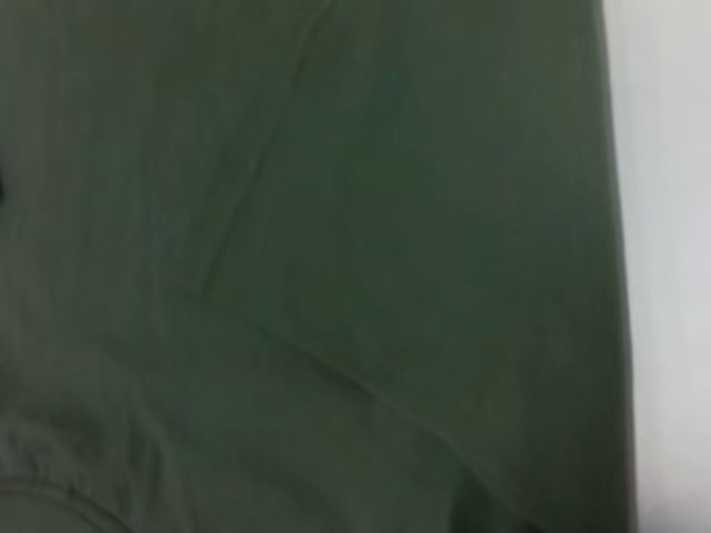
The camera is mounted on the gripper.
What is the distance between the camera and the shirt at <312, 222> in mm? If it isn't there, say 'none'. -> 247
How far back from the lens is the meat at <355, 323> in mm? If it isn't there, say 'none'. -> none
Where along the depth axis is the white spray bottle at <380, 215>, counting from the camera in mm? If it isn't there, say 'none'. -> none
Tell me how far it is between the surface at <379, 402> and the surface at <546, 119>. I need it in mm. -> 105
